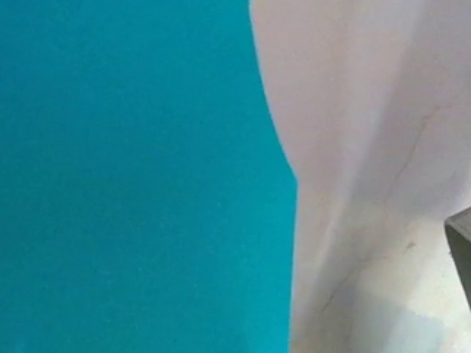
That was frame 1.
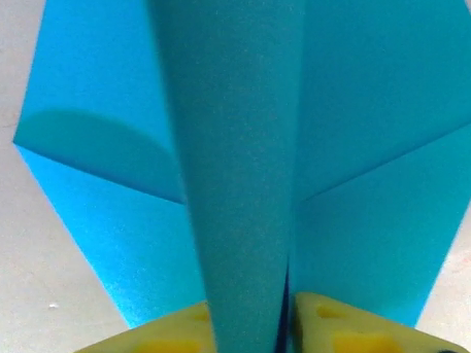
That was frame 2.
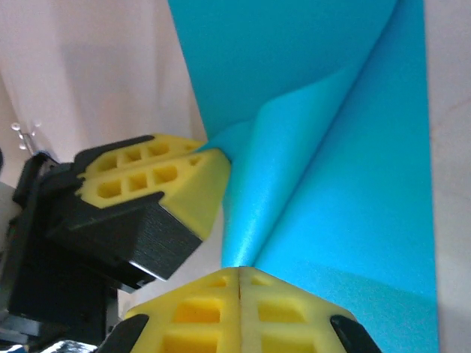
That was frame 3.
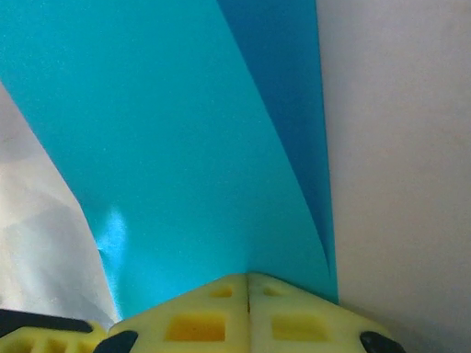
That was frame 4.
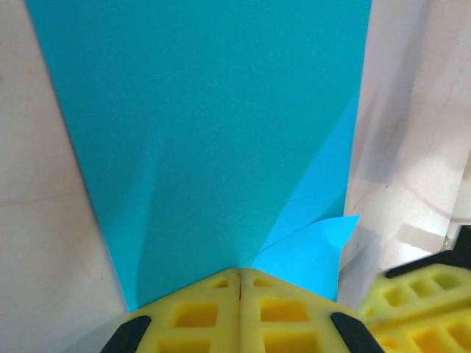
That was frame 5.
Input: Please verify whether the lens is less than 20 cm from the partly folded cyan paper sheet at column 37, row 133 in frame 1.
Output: Yes
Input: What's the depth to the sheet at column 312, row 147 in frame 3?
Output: By my estimate, the sheet at column 312, row 147 in frame 3 is 10.6 cm from the camera.
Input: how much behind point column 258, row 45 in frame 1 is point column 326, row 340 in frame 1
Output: With point column 258, row 45 in frame 1 set to zero depth, point column 326, row 340 in frame 1 sits at 4.9 cm.
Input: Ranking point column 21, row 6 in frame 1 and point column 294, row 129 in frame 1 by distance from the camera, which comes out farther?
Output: Comparing how far point column 21, row 6 in frame 1 and point column 294, row 129 in frame 1 are from the camera, the farther is point column 294, row 129 in frame 1.
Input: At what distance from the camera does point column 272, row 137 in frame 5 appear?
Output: Looking through the camera, point column 272, row 137 in frame 5 is about 8.9 cm away.
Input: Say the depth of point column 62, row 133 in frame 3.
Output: Measured from the camera, point column 62, row 133 in frame 3 is 36.3 cm away.
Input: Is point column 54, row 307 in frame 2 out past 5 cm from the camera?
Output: Yes
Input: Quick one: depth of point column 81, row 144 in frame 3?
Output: From the lens, point column 81, row 144 in frame 3 is about 32.0 cm away.
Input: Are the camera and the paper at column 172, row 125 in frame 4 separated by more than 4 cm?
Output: Yes
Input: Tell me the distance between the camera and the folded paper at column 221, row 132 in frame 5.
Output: The folded paper at column 221, row 132 in frame 5 sits 7.4 cm from the camera.
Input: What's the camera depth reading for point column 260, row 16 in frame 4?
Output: Point column 260, row 16 in frame 4 has a depth from the camera of 6.2 cm.
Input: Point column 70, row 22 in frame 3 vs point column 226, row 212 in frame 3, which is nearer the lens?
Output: Of point column 70, row 22 in frame 3 and point column 226, row 212 in frame 3, the one in front from the camera's view is point column 226, row 212 in frame 3.
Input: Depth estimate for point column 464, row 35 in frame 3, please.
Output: Seen from the camera, point column 464, row 35 in frame 3 lies at a depth of 7.0 cm.
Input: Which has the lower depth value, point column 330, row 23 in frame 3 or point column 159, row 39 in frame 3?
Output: Comparing how far point column 330, row 23 in frame 3 and point column 159, row 39 in frame 3 are from the camera, the nearer is point column 330, row 23 in frame 3.
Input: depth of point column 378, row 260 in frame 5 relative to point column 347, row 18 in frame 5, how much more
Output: The range offset of point column 378, row 260 in frame 5 beyond point column 347, row 18 in frame 5 is 12.4 cm.
